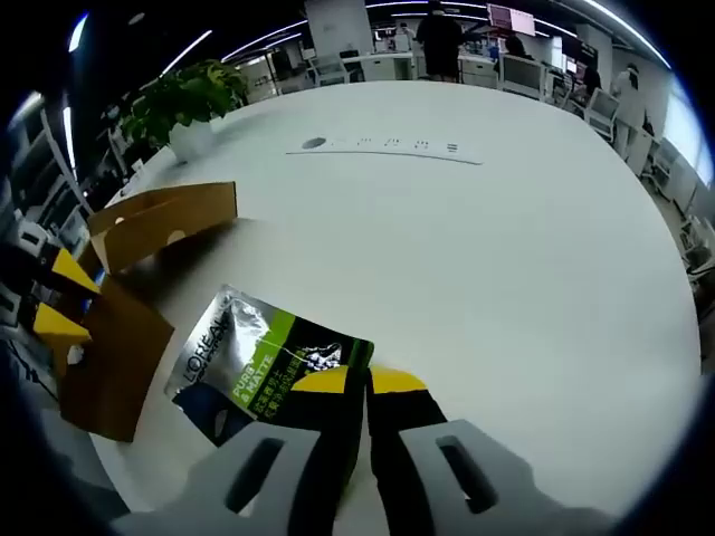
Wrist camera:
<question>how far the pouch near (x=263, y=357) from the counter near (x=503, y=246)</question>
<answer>approx. 20.1 cm</answer>
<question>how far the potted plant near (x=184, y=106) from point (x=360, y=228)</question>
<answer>approx. 58.7 cm</answer>
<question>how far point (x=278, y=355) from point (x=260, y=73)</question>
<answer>approx. 603.7 cm</answer>
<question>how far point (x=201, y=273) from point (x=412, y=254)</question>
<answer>approx. 20.9 cm</answer>
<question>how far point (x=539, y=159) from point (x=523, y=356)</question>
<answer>approx. 29.2 cm</answer>
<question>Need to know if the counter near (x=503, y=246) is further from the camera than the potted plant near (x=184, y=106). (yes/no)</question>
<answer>no</answer>
